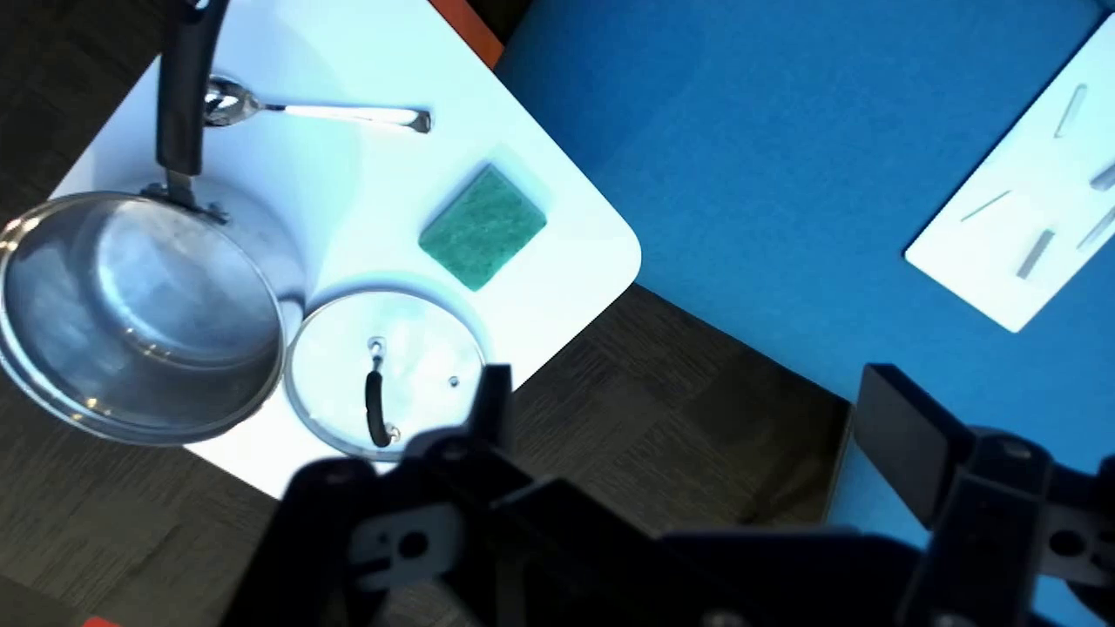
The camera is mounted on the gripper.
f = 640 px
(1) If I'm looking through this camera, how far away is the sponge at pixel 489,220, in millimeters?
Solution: I'd estimate 477 millimeters.
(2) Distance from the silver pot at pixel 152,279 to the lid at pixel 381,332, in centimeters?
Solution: 16.8 centimeters
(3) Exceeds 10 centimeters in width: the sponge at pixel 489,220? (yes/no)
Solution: No
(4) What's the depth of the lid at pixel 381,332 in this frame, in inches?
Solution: Roughly 20.7 inches from the viewpoint.
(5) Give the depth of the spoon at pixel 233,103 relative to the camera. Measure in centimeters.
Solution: Close to 43.5 centimeters.
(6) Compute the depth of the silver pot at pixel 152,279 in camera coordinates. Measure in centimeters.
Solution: Maybe 47.6 centimeters.
